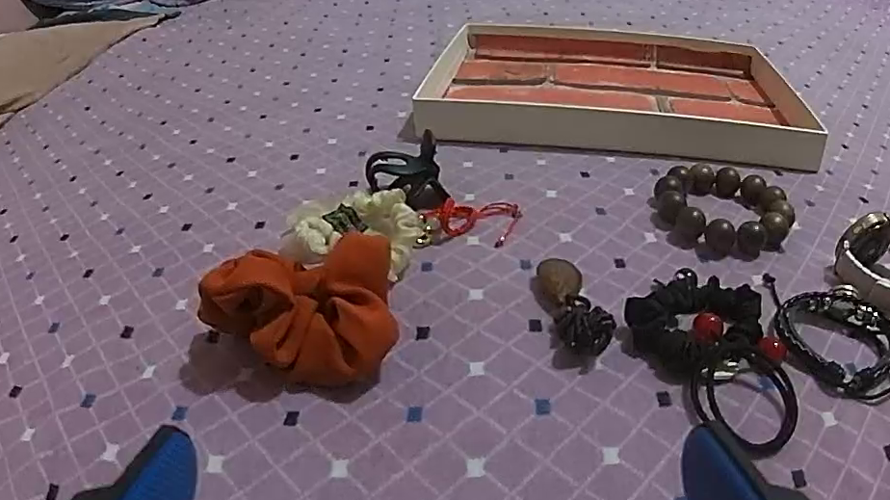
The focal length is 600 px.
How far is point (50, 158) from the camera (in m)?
0.514
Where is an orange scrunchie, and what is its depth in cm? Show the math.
Location: (325, 326)
Endpoints: (292, 261), (303, 384)
Apparent span = sqrt((303 - 292)^2 + (384 - 261)^2) = 123 px
Real span ≈ 5.5 cm
Depth = focal length * real span / apparent span = 600 * 5.5 / 123 = 26.8 cm
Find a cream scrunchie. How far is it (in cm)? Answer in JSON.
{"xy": [383, 213], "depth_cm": 33.3}
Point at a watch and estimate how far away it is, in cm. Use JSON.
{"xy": [876, 234], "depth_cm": 27.6}
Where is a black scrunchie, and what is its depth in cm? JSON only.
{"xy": [651, 317], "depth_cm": 26.3}
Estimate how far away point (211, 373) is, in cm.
26.4
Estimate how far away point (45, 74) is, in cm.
74.3
